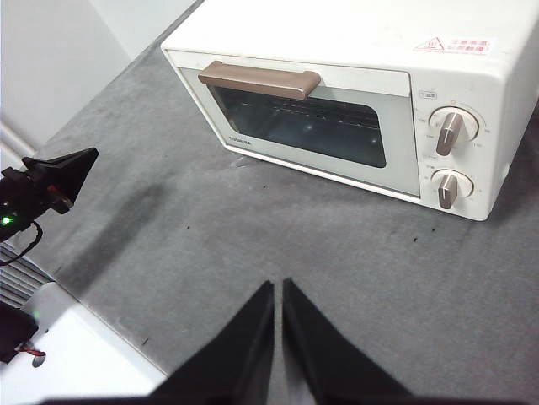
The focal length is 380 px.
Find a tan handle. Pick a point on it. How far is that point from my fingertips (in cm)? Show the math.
Where the fingertips would meet: at (279, 292), depth ~ 12.3 cm
Tan handle: at (290, 84), depth ~ 33.4 cm
Ahead = object depth - fingertip depth = 33.4 - 12.3 = 21.1 cm
Right of the fingertips ~ 1.2 cm
Down from the fingertips ~ -13.2 cm
Distance = sqrt(ahead**2 + right**2 + down**2) = sqrt(21.1**2 + 1.2**2 + (-13.2)**2) = 24.9 cm
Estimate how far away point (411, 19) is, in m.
0.303
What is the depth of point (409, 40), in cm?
28.9
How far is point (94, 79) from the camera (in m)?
1.374
